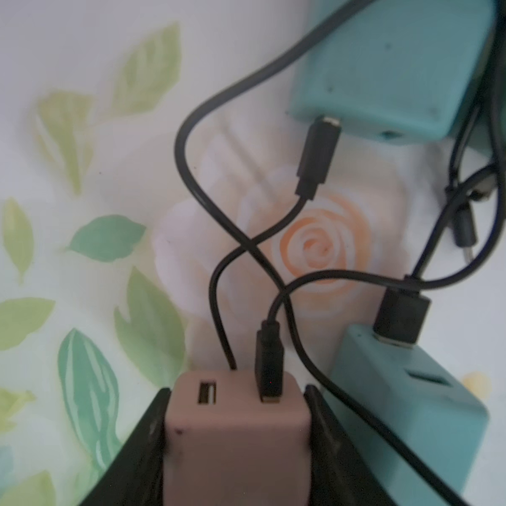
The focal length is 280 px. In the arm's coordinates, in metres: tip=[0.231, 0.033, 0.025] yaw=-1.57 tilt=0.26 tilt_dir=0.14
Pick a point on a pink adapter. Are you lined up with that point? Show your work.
Pink adapter: pixel (229, 442)
Where the gripper would land: (241, 374)
Gap right in the image ≈ -0.002 m
Gap up in the image ≈ 0.008 m (as if seen from straight overhead; perspective puts the point's pixel below the landing spot)
Image right, in the arm's axes = (cos(yaw), sin(yaw)) = (cos(-1.57), sin(-1.57)) = (0.001, -1.000)
Image up, in the arm's axes = (-sin(yaw), cos(yaw)) = (1.000, 0.001)
Move = gap right * image right + gap up * image up = -0.002 * (0.001, -1.000) + 0.008 * (1.000, 0.001) = (0.008, 0.002) m
New position = tip + move = (0.231, 0.033) + (0.008, 0.002) = (0.239, 0.035) m
Length of the move = sqrt(0.008^2 + 0.002^2) = 0.008 m
Lined up (within 0.02 m)? 0.008 < 0.02, so yes
